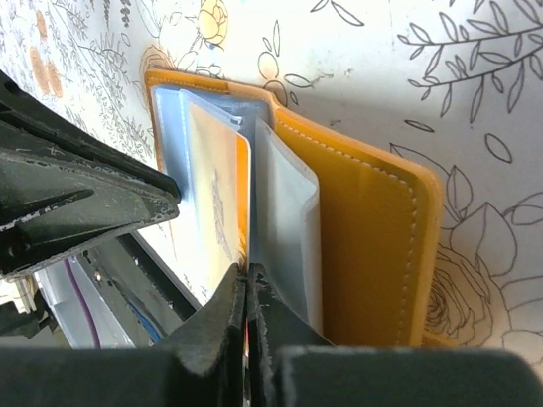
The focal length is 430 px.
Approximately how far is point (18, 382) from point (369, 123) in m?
0.102

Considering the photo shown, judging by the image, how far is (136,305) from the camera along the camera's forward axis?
34.4cm

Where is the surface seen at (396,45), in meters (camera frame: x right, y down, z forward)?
(0.029, -0.037, 0.103)

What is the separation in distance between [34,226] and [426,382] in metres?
0.186

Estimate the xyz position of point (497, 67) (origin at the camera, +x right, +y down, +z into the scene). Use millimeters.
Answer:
(45, -27, 88)

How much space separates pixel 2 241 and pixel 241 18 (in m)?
0.133

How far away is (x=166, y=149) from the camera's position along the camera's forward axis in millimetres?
185

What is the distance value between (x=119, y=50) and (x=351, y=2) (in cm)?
14.9

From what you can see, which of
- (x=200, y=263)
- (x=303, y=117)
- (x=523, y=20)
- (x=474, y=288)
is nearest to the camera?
(x=523, y=20)

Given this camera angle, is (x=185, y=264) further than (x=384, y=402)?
Yes

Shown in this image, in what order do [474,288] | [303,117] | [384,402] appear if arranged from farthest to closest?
[303,117] > [474,288] > [384,402]

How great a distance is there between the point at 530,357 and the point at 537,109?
5.8cm

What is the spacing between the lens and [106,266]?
37.5cm

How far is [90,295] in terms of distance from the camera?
47.2 cm

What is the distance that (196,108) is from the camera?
159 mm

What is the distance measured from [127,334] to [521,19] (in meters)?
0.396

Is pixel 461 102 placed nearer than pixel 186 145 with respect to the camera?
Yes

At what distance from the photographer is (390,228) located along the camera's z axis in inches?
4.10

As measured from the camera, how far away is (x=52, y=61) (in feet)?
1.027

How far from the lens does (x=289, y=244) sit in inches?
4.79

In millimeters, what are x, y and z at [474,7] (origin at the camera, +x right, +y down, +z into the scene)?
(40, -39, 88)

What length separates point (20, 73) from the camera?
0.406 m

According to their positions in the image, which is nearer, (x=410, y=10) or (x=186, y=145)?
(x=410, y=10)
